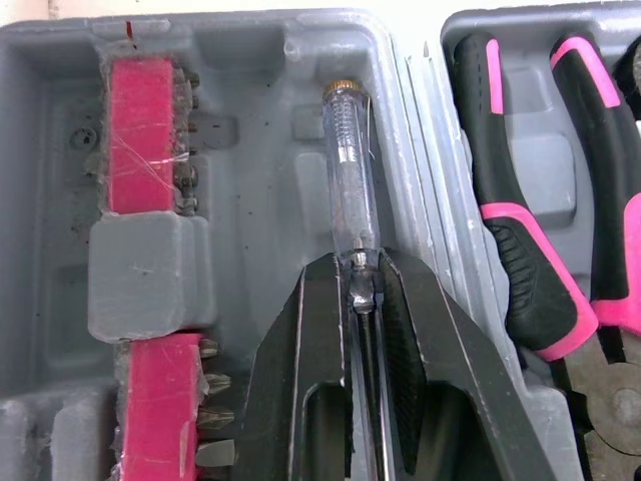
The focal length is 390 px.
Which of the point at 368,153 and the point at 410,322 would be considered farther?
the point at 368,153

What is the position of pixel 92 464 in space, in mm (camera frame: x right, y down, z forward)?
(-51, 51, 86)

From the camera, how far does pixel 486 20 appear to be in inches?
4.62

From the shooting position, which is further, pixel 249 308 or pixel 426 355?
pixel 249 308

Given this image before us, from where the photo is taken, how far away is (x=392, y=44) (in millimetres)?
113

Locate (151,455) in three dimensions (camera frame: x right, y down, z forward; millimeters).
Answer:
(-37, 48, 86)

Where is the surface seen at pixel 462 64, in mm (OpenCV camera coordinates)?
(43, -52, 117)

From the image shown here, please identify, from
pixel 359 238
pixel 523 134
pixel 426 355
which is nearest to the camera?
pixel 426 355

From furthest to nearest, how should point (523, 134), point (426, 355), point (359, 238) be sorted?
point (523, 134)
point (359, 238)
point (426, 355)

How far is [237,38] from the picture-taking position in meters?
0.11

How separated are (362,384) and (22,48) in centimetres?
12.4

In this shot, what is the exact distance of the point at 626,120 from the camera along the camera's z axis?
0.11m

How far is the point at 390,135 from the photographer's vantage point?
0.11m

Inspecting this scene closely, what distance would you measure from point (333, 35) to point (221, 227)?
6.4 centimetres

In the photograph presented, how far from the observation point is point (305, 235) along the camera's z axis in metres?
0.11

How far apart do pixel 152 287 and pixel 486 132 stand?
3.88 inches

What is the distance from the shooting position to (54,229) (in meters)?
0.11

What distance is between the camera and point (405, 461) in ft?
0.22

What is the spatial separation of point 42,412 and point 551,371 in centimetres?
12.5

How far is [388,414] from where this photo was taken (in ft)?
0.26

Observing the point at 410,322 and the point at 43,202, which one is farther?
the point at 43,202

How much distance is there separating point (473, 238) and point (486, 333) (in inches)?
0.93

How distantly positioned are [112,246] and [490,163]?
102 mm
